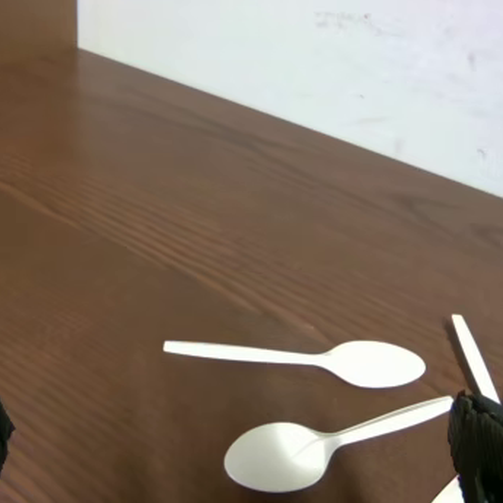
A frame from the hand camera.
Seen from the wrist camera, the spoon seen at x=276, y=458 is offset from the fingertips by 2.9 centimetres right.
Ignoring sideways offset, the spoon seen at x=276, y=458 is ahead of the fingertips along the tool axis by 10.4 centimetres.
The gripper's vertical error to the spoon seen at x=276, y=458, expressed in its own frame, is 13.4 centimetres down.
